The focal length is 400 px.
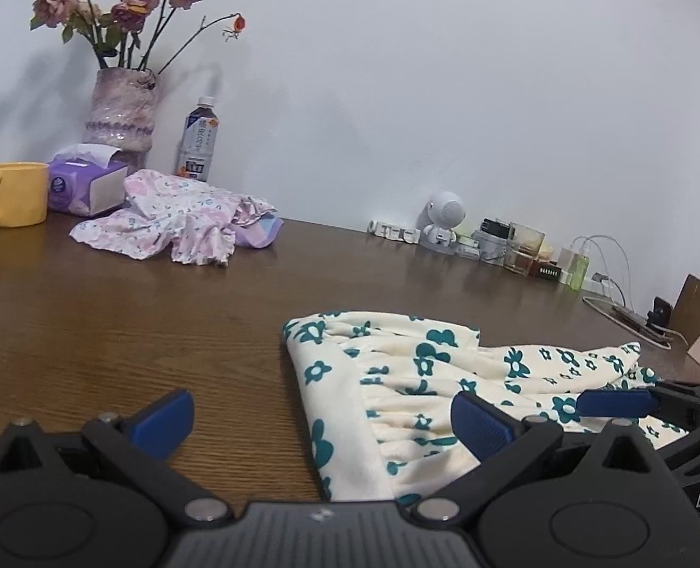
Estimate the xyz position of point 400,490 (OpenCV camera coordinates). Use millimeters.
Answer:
(20, 77, 133)

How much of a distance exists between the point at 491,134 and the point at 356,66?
14.20 inches

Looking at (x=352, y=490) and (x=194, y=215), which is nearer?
(x=352, y=490)

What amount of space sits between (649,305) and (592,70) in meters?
0.913

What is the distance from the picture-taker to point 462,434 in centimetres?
12.9

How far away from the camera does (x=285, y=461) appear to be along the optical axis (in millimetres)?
167

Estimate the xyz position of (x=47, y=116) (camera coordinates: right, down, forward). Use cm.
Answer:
(-62.2, -36.2, 58.8)

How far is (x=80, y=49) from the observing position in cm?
56.4

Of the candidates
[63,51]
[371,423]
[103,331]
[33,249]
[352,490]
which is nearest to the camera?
[352,490]

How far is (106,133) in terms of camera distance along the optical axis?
54.2 centimetres

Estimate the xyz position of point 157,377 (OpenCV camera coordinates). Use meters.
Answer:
(-0.108, 0.052, 0.199)

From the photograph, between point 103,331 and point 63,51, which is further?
point 63,51

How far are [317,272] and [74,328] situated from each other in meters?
0.297

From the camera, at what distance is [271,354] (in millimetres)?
260

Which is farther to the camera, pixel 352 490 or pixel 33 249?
pixel 33 249

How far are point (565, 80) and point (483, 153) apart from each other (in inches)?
14.48

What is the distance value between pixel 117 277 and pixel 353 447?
27.6cm

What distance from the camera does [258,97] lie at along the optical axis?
71.3 centimetres

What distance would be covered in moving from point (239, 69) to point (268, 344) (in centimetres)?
64.5

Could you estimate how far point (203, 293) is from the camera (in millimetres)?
329

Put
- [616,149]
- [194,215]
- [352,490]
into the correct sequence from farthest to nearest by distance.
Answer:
[616,149]
[194,215]
[352,490]

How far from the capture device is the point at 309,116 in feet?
2.470

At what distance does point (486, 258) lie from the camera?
885 millimetres
